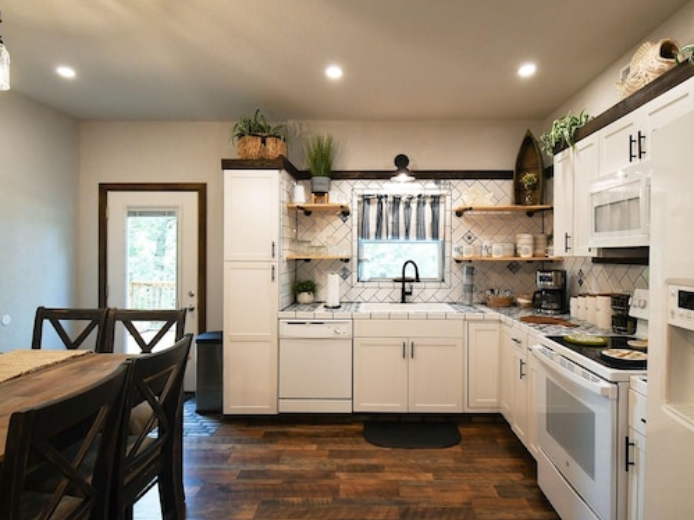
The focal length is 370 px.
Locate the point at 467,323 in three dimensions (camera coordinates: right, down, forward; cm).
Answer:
(105, 54, 309)

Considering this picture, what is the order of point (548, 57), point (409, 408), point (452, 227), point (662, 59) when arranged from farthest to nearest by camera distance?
point (452, 227) > point (409, 408) > point (548, 57) > point (662, 59)

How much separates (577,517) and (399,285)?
7.73 feet

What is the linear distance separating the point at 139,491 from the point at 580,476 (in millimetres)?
1958

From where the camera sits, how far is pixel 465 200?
3.57 metres

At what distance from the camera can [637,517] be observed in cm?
138

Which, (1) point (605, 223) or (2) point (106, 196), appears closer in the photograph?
(1) point (605, 223)

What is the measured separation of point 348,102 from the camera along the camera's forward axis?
329 centimetres

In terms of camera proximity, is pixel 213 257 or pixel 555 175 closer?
pixel 555 175

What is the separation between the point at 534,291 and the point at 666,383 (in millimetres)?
2557

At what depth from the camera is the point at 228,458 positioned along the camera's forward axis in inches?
107

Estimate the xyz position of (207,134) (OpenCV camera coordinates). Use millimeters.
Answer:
(-1411, -1299, 3910)

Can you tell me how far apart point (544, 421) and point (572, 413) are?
0.35 metres

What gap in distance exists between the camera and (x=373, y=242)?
3.82 m

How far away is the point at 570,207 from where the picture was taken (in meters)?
2.52

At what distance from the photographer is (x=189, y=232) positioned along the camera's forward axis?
3.90 m

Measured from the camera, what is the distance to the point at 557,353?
190 centimetres

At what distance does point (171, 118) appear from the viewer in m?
3.87

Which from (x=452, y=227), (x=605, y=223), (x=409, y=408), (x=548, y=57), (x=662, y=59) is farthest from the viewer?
(x=452, y=227)

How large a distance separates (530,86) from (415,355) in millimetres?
2419

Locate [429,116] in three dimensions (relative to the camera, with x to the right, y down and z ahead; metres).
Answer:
(0.82, -1.42, 3.55)

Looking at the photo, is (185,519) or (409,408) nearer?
(185,519)

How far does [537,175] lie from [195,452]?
3708 millimetres
